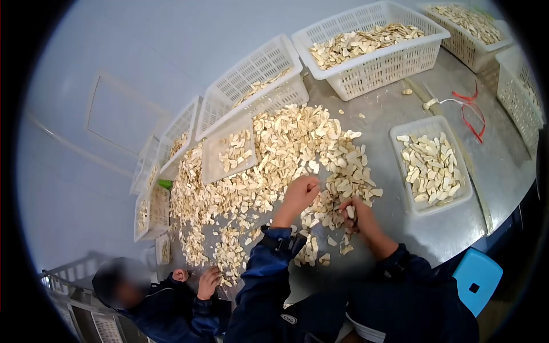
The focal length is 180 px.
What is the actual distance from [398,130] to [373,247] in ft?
1.114

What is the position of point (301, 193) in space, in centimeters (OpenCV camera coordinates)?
(4.3, 6.0, 43.7)

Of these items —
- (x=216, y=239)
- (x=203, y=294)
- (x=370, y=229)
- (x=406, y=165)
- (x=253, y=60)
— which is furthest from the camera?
(x=253, y=60)

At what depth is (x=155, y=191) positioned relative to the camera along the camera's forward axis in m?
1.032

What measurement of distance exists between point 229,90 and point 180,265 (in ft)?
3.586

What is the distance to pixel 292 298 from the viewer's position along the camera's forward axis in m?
0.423

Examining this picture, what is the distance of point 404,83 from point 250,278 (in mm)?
800

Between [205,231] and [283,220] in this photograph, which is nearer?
[283,220]

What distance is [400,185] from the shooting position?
39.7 cm

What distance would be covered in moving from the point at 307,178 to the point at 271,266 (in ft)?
0.817

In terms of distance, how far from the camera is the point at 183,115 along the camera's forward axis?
1077 mm

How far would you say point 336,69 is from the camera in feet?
1.408

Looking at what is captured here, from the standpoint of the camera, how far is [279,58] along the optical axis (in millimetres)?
791

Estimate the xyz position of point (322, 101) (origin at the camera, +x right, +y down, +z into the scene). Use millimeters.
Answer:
(151, -267, 643)

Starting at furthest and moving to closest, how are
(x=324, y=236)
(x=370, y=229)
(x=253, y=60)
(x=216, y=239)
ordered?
(x=253, y=60)
(x=216, y=239)
(x=324, y=236)
(x=370, y=229)

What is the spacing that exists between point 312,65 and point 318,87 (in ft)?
0.674

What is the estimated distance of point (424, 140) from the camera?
378 millimetres

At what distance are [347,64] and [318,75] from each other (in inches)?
3.60

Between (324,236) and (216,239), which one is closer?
(324,236)

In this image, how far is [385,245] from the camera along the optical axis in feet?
1.009

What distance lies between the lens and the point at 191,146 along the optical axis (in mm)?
812

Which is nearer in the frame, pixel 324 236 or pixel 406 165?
pixel 406 165

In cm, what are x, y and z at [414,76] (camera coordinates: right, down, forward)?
(49.7, -35.5, 45.4)
